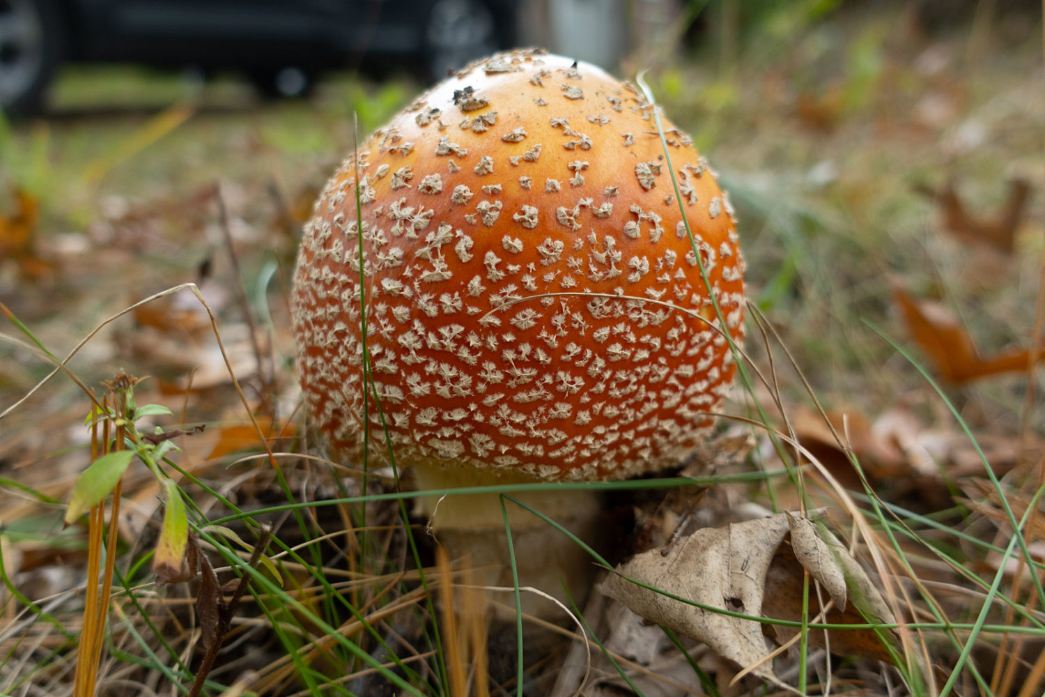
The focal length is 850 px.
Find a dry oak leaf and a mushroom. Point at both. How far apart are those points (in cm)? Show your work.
Dry oak leaf: pixel (739, 584), depth ≈ 15.1 cm
Mushroom: pixel (522, 301), depth ≈ 15.3 cm
Difference across the image ≈ 6.3 cm
Depth difference = 15.3 - 15.1 = 0.2 cm
Total distance = √(difference across the image² + depth difference²) = √(6.3² + 0.2²) = 6.3 cm
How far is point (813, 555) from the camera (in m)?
0.150
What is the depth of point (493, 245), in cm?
15.4
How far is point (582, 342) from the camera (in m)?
0.156
